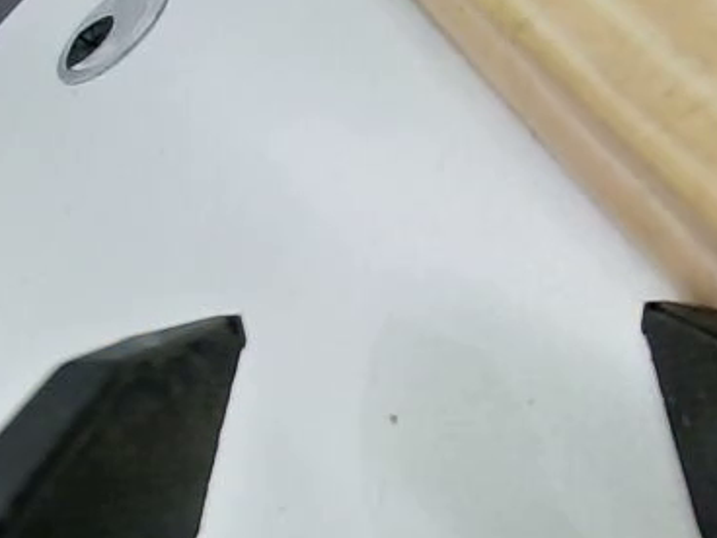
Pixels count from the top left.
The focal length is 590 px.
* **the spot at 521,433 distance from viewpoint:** 0.107 m
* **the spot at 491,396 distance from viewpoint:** 0.113 m
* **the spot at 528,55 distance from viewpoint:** 0.112 m
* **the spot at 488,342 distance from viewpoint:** 0.118 m
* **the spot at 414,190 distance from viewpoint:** 0.145 m
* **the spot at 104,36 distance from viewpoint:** 0.279 m
